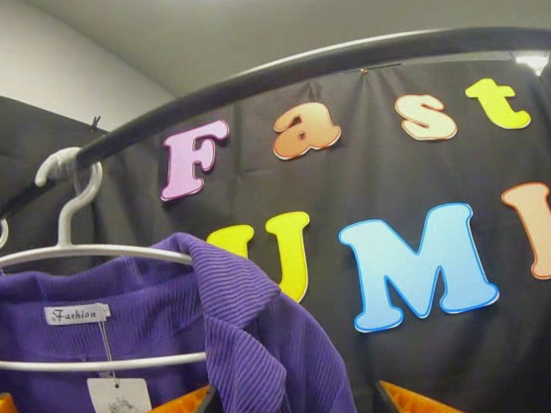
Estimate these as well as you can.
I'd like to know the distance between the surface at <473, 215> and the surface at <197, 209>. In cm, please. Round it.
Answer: 84 centimetres
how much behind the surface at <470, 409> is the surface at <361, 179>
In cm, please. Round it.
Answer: 40 centimetres
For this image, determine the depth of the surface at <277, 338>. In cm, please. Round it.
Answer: 21 centimetres
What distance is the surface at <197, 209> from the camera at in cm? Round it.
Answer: 105 centimetres
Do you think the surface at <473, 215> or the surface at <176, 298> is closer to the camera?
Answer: the surface at <176, 298>
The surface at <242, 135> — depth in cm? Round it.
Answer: 112 centimetres
